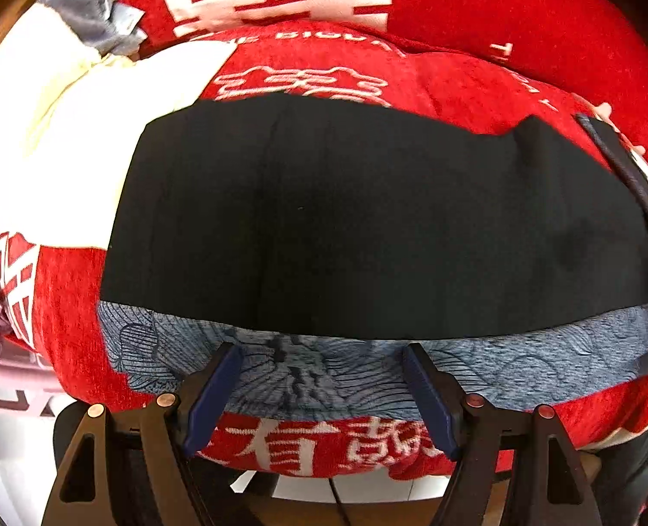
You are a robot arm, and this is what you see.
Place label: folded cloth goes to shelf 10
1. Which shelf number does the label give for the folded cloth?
The label gives shelf 10.
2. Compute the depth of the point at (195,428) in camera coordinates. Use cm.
6.1 cm.
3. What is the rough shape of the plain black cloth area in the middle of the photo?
It is roughly a wide rectangle with an uneven top edge.
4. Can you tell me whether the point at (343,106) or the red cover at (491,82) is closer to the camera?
The point at (343,106).
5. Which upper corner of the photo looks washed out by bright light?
The upper left corner looks washed out.
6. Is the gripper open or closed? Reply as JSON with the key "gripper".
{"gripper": "open"}
